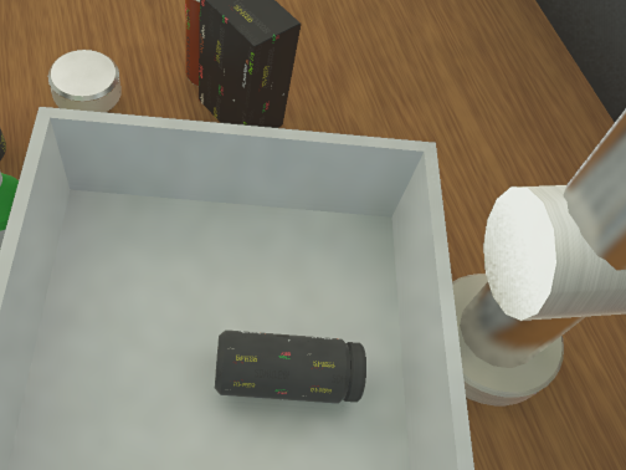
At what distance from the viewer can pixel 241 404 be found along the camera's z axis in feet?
1.990

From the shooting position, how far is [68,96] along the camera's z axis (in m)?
0.742

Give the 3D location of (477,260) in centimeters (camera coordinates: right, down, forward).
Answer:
(18.7, 3.1, 75.1)

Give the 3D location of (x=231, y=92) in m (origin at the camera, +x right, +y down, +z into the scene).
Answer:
(-0.095, -0.163, 0.740)

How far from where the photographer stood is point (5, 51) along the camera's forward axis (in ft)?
2.650

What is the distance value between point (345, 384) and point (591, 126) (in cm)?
54.0

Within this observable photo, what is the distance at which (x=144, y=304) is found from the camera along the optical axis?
0.647 metres

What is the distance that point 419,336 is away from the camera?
61.7 centimetres

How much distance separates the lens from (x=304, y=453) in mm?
592

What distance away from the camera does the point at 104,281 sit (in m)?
0.653

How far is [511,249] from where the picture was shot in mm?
528

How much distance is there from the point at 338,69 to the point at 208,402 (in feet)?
1.628

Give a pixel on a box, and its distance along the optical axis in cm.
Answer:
(245, 54), 67.8 cm
